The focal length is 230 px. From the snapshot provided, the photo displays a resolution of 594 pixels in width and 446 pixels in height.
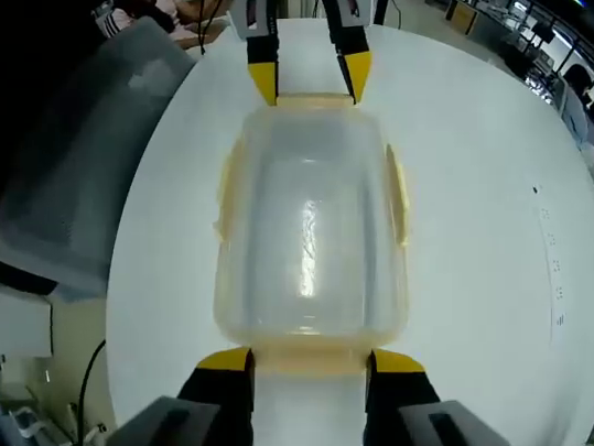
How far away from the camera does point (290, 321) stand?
0.525 ft

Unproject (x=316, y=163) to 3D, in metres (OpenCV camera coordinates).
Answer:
(0.019, -0.057, 0.217)

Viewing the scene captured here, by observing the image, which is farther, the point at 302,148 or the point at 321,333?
the point at 302,148

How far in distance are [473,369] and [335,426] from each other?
0.482 feet

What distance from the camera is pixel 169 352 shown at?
0.167 m

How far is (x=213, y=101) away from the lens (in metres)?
0.286

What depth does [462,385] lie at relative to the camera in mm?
141

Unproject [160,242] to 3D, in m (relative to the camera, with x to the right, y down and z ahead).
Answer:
(-0.140, 0.018, 0.209)

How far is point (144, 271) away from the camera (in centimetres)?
19.8

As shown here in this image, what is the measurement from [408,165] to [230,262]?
20.8cm

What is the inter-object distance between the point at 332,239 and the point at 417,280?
89mm

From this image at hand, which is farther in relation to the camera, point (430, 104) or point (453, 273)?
point (430, 104)

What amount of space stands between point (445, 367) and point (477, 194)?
0.659 ft

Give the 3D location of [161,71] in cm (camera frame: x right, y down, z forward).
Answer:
(-24.3, -27.6, 29.8)

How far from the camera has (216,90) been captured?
297mm

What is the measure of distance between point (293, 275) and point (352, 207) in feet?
0.250

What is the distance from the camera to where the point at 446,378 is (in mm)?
147

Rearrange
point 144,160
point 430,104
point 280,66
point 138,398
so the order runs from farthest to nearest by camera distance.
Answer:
point 280,66 → point 430,104 → point 144,160 → point 138,398

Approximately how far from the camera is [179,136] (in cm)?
26.4

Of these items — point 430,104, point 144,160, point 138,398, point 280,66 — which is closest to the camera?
point 138,398

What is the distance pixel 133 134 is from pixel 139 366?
12.43 inches

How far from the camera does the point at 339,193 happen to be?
202mm

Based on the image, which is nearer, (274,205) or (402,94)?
(274,205)
